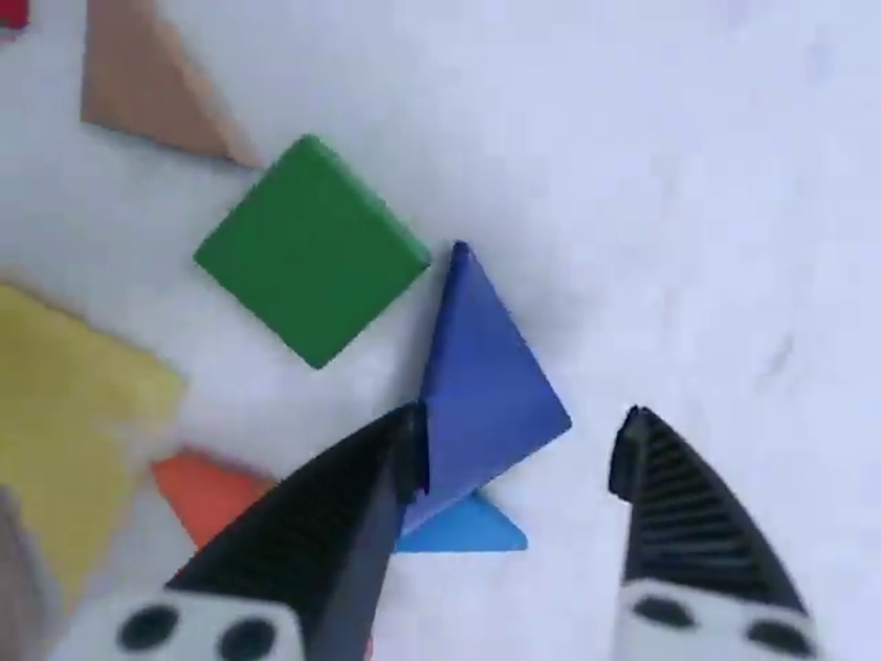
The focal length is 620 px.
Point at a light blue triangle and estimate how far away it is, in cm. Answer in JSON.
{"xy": [461, 526], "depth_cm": 14.9}
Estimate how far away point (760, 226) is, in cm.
13.1
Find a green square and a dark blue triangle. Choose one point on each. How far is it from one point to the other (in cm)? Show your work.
Green square: pixel (314, 251), depth: about 12.5 cm
Dark blue triangle: pixel (482, 373), depth: about 13.0 cm
Offset in the image plane: about 4.2 cm
Depth offset = 13.0 - 12.5 = 0.5 cm
Total distance = sqrt(offset in the image plane^2 + depth offset^2) = sqrt(4.2^2 + 0.5^2) = 4.2 cm
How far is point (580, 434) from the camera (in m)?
0.147
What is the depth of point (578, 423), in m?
0.147
